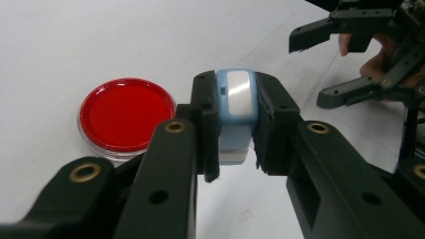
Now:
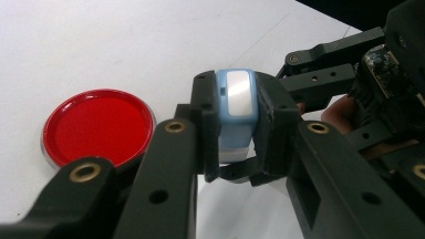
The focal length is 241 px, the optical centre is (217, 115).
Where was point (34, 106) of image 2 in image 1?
[68, 92]
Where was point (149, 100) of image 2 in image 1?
[170, 89]
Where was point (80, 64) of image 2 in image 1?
[106, 56]
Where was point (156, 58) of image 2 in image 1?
[174, 51]
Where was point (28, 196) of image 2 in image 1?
hidden
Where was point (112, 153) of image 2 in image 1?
[140, 133]
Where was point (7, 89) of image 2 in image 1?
[43, 76]
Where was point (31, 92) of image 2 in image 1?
[64, 80]
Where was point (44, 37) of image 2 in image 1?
[73, 31]
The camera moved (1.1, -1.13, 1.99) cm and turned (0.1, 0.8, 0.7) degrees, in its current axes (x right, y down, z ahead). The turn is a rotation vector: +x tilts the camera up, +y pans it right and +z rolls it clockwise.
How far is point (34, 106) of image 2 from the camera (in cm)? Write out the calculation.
Match in image 1: (68, 92)
Lens distortion: small
Without the rotation = (68, 92) rotated by (-0.1, -0.8, -0.7) degrees = (63, 94)
Disparity in x = 63 - 34 = 29 px
Pixels from centre = 63 - 217 = -154 px
Depth = (focal length · move right - pixels from centre · move ahead) / disparity = (241 · 1.1 - (-154) · 1.99) / 29 = (265.1 - (-306.46)) / 29 = 571.56 / 29 = 19.7 cm
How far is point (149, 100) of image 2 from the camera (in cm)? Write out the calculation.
Match in image 1: (170, 89)
Lens distortion: small
Without the rotation = (170, 89) rotated by (-0.1, -0.8, -0.7) degrees = (166, 90)
Disparity in x = 166 - 149 = 17 px
Pixels from centre = 166 - 217 = -51 px
Depth = (focal length · move right - pixels from centre · move ahead) / disparity = (241 · 1.1 - (-51) · 1.99) / 17 = (265.1 - (-101.49)) / 17 = 366.59 / 17 = 21.6 cm
